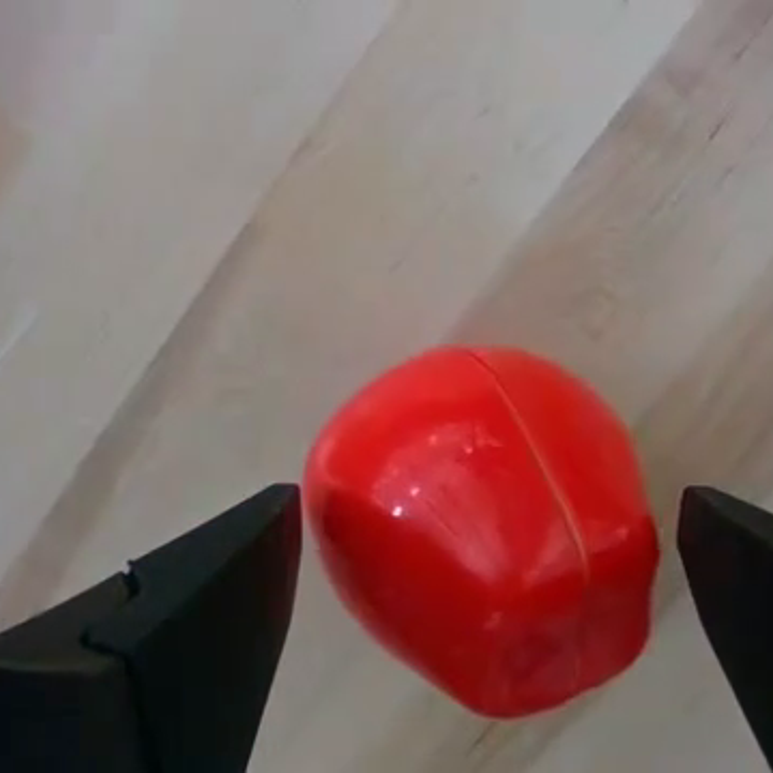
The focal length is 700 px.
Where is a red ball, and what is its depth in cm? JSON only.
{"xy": [477, 512], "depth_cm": 9.6}
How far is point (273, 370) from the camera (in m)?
0.150
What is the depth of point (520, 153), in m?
0.143
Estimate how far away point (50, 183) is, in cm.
14.1
